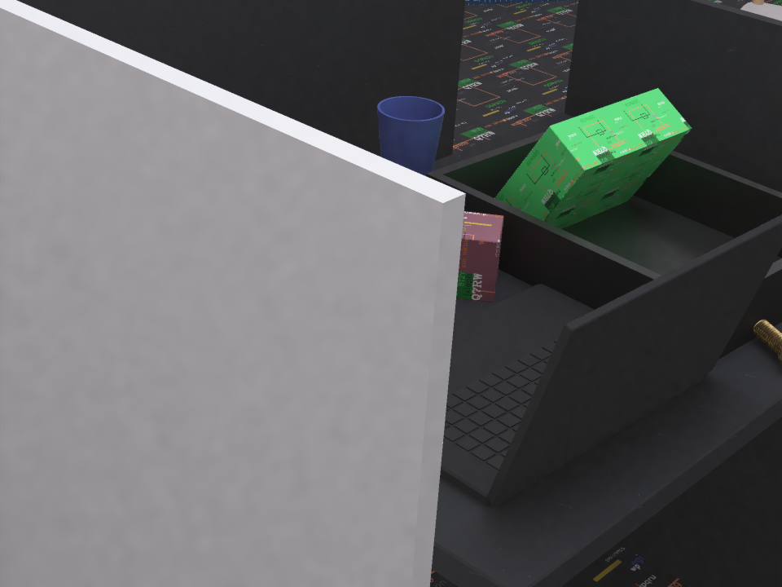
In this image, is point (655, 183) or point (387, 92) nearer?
point (655, 183)

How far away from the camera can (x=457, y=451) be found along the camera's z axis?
3.928ft

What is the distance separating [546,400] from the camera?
1070 mm

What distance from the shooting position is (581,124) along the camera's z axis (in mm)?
1519

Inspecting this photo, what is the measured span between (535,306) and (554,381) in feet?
1.269

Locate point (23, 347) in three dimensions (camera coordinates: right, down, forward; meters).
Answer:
(-0.325, 0.048, 1.184)

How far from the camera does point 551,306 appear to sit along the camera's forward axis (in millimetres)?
1439

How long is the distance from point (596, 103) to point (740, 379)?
0.709m

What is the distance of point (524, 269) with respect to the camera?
1.502m

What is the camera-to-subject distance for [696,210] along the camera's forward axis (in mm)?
1661

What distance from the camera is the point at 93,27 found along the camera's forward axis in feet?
5.121

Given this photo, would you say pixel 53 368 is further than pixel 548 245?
No

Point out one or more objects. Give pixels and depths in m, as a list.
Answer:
- box (595, 160): 1.493 m

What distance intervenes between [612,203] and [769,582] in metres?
0.716

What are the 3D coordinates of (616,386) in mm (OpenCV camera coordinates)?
(197, 81, 1170)

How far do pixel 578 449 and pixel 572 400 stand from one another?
0.370ft

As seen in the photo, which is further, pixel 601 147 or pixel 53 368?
pixel 601 147

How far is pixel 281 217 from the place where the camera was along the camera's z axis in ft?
2.855
